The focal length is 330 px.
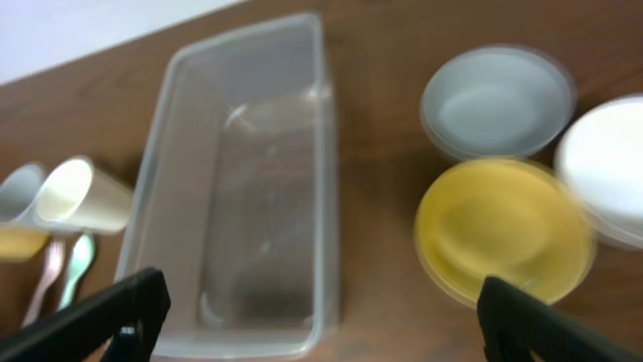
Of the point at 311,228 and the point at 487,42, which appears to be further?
the point at 487,42

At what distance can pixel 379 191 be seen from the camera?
34.1cm

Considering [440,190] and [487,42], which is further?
[487,42]

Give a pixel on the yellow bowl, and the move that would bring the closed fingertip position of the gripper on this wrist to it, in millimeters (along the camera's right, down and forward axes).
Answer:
(503, 230), offset (165, 11, 194)

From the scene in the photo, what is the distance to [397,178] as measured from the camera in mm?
340

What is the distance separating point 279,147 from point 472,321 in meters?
0.271

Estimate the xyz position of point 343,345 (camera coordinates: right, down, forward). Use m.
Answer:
(0.022, 0.150, 0.293)

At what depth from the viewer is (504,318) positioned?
3.21 inches

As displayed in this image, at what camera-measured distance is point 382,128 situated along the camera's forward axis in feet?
1.212

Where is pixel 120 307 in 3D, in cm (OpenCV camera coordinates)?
(-4.6, 3.0, 7.5)

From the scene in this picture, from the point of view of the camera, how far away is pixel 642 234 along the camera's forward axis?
10.13 inches

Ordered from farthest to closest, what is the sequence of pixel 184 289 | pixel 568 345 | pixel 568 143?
pixel 184 289 → pixel 568 143 → pixel 568 345

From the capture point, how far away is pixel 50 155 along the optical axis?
54.5cm

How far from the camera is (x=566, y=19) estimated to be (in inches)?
13.87

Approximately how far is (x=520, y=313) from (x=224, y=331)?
0.319 metres

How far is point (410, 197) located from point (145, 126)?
16.15 inches

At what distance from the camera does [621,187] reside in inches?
10.79

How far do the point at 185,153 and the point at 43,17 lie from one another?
0.466 m
